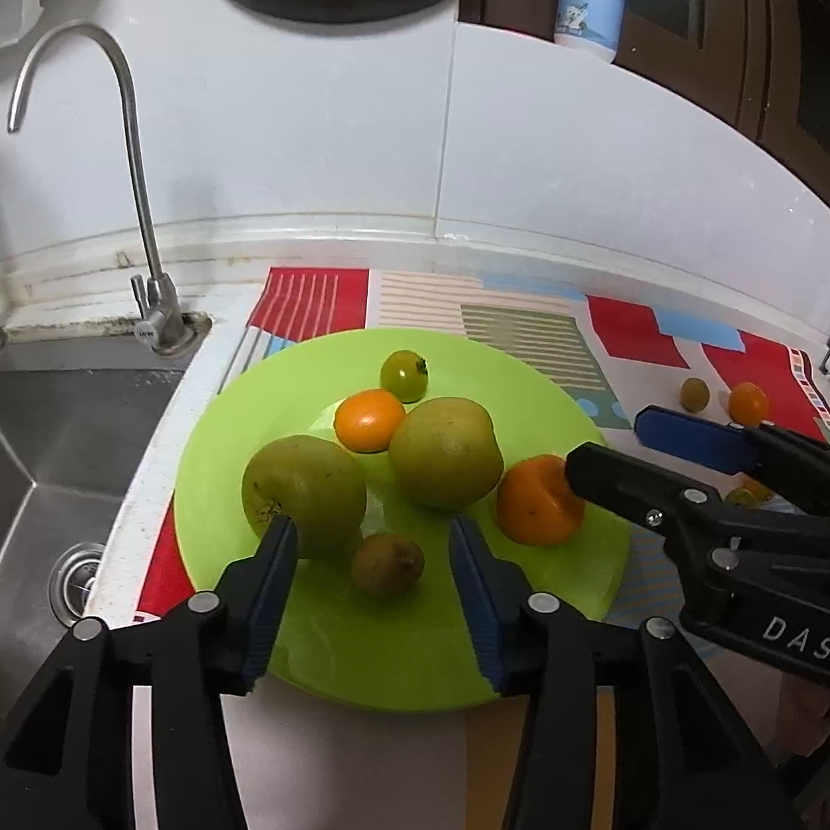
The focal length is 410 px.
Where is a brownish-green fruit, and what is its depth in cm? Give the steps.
Position in the image: (305, 479)
Edge pixels: (247, 464), (360, 521)
Size in pixels = sqrt((360 - 247)^2 + (521 - 464)^2) = 127 px
Actual size ≈ 4.9 cm
Depth = focal length * actual size / size in pixels = 410 * 4.9 / 127 = 15.8 cm
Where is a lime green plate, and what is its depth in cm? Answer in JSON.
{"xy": [346, 646], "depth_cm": 13.4}
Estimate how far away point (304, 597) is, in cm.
15.0
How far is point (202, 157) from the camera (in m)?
0.284
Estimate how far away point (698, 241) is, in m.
0.306
